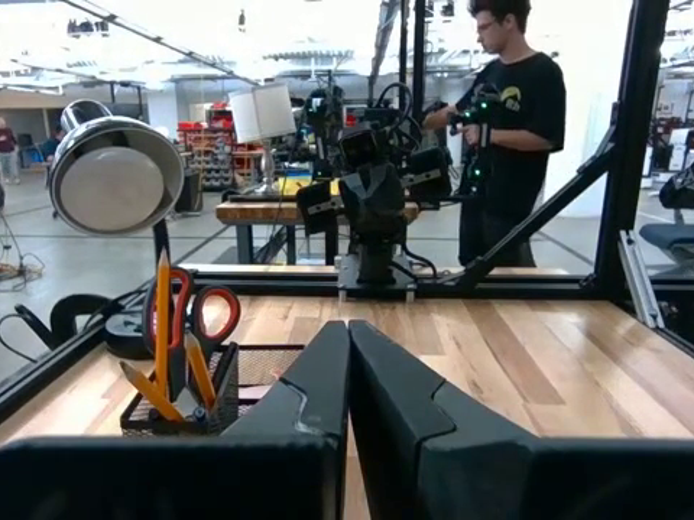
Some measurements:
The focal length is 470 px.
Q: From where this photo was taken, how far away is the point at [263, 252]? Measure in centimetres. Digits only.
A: 217.4
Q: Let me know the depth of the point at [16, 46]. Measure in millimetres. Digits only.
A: 4239
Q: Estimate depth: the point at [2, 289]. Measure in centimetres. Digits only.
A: 339.9
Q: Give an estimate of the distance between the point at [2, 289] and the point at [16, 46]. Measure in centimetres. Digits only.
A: 247.6
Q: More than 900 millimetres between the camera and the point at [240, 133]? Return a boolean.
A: True
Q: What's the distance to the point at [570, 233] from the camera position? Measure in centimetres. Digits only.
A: 423.1
